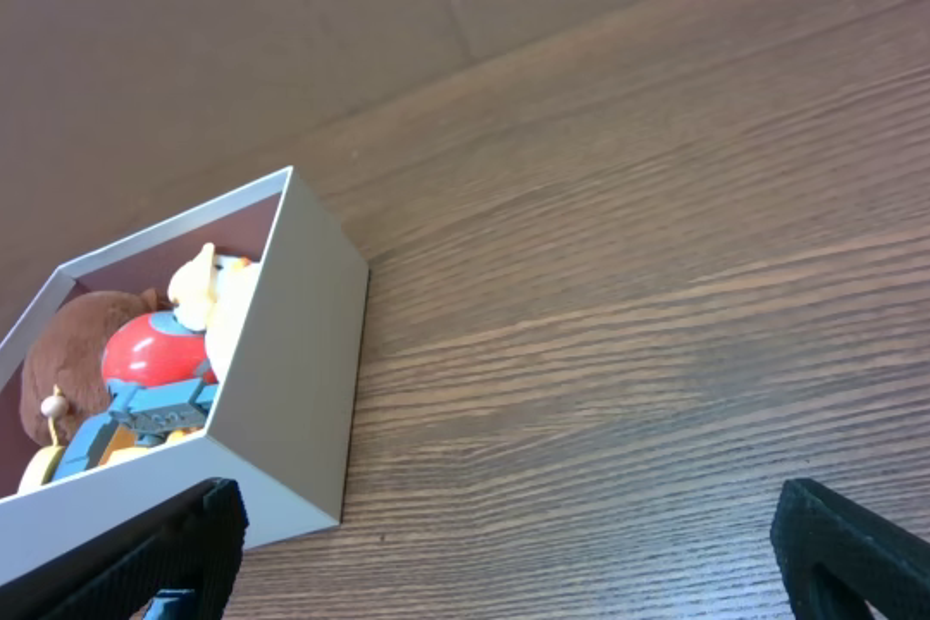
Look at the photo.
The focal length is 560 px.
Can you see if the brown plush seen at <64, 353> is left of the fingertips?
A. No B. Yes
B
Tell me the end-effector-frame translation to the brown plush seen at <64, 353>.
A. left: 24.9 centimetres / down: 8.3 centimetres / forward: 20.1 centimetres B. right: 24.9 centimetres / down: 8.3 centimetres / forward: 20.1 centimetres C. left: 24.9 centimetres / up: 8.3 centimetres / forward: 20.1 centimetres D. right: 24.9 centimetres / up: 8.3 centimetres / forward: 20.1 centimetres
A
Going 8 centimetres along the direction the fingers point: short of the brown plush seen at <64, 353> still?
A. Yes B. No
A
